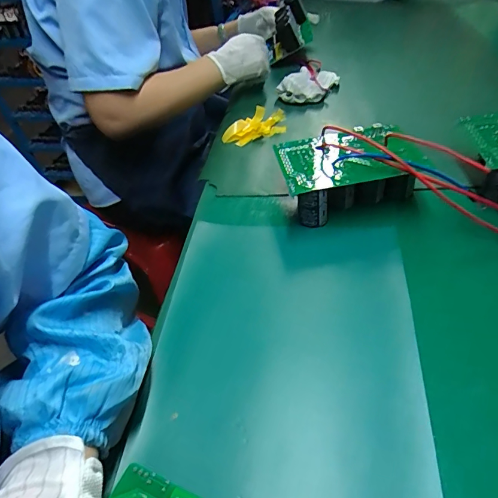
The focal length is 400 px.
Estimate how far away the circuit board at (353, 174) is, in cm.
47.8
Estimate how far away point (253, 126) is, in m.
0.61
